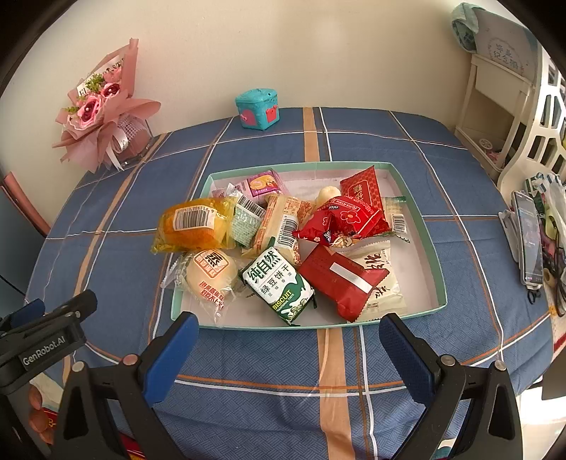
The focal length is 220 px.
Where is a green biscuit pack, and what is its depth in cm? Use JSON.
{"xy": [278, 283], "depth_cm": 19.5}
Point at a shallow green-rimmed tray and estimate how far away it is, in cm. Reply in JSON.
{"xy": [435, 255], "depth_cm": 20.6}
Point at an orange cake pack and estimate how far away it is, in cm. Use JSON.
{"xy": [192, 226], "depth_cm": 20.0}
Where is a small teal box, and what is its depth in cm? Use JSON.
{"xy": [258, 107], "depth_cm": 38.9}
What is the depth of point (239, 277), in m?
0.198
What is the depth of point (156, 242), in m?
0.218
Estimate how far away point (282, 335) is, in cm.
20.8
